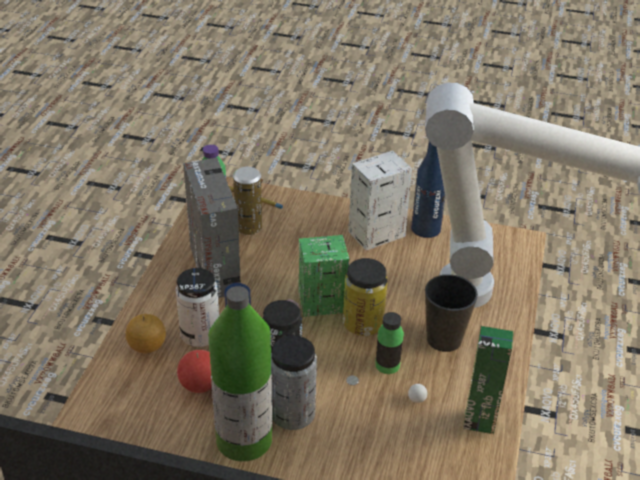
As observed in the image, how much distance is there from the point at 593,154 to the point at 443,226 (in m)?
0.456

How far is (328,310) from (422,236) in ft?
0.951

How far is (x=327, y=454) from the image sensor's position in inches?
58.94

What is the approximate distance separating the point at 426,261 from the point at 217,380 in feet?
1.986

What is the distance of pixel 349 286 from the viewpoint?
1.633 metres

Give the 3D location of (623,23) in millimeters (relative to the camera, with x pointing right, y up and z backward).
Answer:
(1309, 934, -4169)

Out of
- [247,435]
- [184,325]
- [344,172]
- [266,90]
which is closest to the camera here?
[247,435]

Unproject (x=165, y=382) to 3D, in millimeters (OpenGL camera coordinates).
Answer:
(-256, -236, -1603)

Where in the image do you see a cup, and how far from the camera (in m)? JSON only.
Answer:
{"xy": [445, 321], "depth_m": 1.610}

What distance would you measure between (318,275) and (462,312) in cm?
25.6

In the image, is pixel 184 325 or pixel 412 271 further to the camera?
pixel 412 271

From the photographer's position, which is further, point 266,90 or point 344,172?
point 266,90

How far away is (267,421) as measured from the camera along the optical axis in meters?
1.457

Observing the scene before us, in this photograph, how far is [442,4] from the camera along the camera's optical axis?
14.013ft

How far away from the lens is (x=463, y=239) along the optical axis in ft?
5.501

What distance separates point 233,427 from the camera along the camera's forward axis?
1433 millimetres

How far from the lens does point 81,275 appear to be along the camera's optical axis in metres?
2.861

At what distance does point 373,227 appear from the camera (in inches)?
72.52
